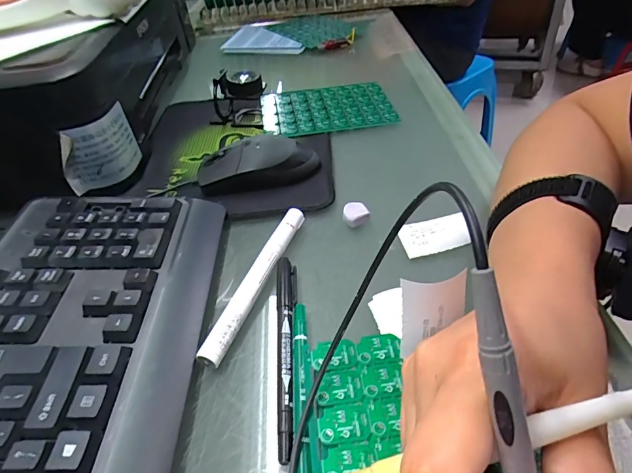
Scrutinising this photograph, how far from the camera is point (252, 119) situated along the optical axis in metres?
0.502

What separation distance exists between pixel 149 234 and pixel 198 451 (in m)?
0.158

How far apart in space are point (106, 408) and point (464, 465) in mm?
182

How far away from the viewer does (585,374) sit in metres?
0.144

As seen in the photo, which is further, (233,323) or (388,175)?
(388,175)

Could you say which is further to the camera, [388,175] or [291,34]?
[291,34]

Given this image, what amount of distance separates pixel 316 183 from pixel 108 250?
18.5 cm

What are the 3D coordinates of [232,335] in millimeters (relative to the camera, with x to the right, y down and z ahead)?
(-53, 63, 262)

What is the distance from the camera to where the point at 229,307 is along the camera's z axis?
272mm

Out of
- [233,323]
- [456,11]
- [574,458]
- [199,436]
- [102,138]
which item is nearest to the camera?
[574,458]

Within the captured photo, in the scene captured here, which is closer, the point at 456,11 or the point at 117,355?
the point at 117,355

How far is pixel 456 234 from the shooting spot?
0.315m

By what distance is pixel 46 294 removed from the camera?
0.266 metres

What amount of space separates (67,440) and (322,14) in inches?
32.06

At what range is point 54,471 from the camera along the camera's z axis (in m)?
0.190

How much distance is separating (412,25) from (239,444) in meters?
0.909

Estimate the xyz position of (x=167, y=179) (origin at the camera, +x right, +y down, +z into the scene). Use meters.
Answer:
(-0.149, -0.057, 0.417)

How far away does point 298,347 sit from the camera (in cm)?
25.1

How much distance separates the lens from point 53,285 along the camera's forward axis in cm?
27.2

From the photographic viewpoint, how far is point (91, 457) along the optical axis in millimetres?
199

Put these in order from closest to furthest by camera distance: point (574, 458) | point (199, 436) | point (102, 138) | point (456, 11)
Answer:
1. point (574, 458)
2. point (199, 436)
3. point (102, 138)
4. point (456, 11)

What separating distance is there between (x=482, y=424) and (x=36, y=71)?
0.388m

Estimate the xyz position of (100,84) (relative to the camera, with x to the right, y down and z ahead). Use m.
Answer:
(-0.193, -0.136, 0.370)
